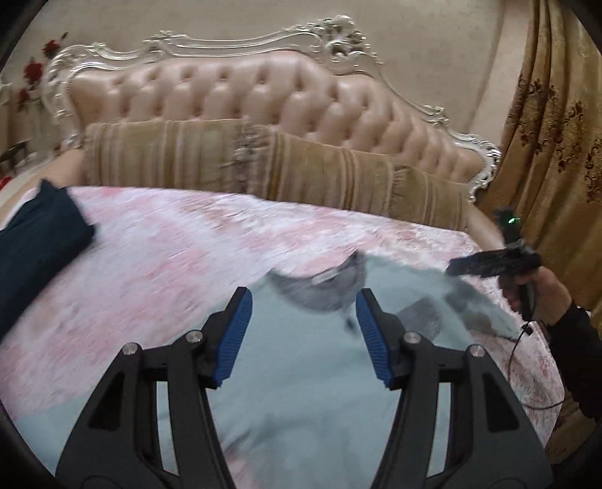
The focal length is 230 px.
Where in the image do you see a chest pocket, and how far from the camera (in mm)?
(420, 318), 297 mm

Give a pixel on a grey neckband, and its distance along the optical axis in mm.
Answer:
(323, 289), 297 mm

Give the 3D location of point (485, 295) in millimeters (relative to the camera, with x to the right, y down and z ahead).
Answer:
(420, 139, 405)

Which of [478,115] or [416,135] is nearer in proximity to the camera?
[416,135]

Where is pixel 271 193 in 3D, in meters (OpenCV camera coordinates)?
(-0.094, -0.119, 0.646)

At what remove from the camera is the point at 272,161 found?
616mm

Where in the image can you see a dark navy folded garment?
[34, 256]

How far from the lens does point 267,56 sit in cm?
64.8

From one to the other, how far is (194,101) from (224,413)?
796 millimetres

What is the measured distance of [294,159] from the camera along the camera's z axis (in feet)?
2.081

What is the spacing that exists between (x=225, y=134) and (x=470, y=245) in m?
0.804

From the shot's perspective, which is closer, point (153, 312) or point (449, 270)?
point (153, 312)

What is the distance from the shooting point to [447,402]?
7.61 inches

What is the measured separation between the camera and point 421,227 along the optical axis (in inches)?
21.99

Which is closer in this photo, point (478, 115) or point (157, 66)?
point (157, 66)

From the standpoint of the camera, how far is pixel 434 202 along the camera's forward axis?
86.9cm

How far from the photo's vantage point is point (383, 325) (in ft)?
0.282

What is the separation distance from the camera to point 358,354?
0.231m

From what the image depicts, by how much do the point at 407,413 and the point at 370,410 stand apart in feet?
0.639

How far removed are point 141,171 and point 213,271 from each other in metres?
0.460

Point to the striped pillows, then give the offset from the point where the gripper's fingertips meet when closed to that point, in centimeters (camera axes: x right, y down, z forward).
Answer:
[263, 165], offset (-11.4, -22.8, 48.6)
